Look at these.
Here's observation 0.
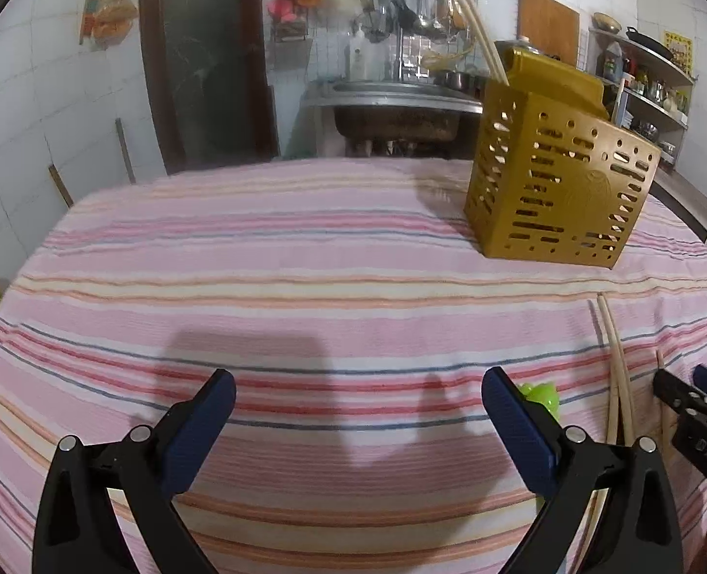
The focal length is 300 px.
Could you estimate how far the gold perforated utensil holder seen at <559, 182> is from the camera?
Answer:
The depth is 0.167 m.
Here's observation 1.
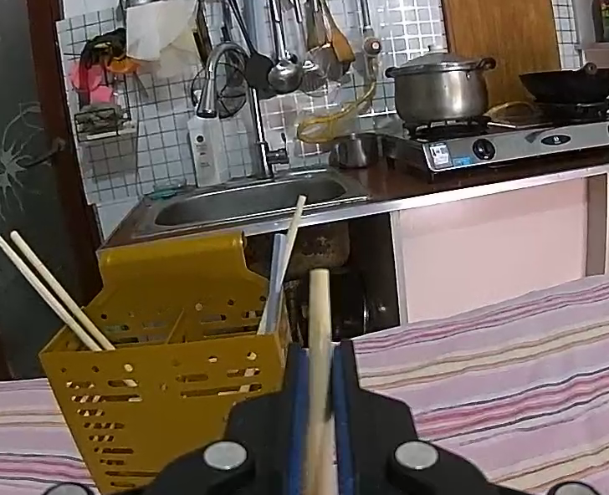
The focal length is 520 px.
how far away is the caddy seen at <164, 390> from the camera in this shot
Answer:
Roughly 0.290 m from the viewpoint.
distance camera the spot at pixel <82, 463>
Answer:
Close to 0.365 m.
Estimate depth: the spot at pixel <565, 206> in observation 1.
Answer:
Maybe 1.192 m.
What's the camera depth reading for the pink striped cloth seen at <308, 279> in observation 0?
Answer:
Approximately 0.194 m.
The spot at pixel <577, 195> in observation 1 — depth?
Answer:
Roughly 1.190 m from the viewpoint.
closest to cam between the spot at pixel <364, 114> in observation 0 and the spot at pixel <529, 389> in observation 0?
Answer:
Going with the spot at pixel <529, 389> in observation 0.
